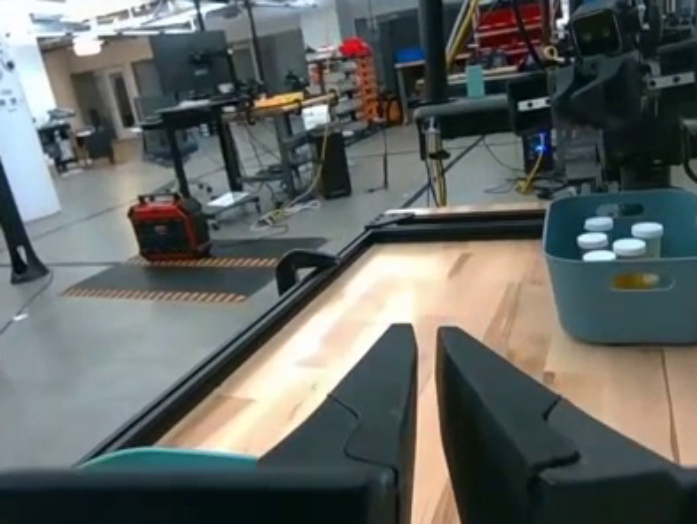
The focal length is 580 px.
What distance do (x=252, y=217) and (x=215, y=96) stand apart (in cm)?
99.3

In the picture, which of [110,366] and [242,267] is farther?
[242,267]

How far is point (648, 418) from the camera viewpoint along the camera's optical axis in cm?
37.2

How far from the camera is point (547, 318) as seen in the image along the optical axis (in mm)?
530

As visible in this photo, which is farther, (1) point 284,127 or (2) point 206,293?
(1) point 284,127

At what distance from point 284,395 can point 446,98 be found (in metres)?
0.84

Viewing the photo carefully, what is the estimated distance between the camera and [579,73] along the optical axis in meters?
0.54

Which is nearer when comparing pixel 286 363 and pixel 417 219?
pixel 286 363

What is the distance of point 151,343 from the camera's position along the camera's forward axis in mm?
2769

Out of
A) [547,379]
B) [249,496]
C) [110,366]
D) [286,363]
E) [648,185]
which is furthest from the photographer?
[110,366]

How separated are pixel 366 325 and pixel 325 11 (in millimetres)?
5600

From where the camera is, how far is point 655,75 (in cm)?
51.2

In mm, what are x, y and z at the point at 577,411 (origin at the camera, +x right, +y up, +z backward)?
(28, -18, -69)

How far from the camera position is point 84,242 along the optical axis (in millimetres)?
4719

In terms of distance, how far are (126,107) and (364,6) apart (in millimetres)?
2641

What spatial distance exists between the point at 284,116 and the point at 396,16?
5.040ft

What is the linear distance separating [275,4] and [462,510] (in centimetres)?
602.1

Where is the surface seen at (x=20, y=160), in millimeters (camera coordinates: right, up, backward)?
(-2968, 918, -5284)

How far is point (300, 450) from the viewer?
0.06 meters

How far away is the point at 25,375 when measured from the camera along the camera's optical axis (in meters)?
2.67

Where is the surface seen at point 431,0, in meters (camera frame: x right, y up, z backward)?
(0.159, 0.498, -1.077)

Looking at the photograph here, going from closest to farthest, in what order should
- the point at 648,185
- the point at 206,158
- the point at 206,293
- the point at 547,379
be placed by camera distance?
the point at 547,379, the point at 648,185, the point at 206,293, the point at 206,158

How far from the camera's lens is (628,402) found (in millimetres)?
391
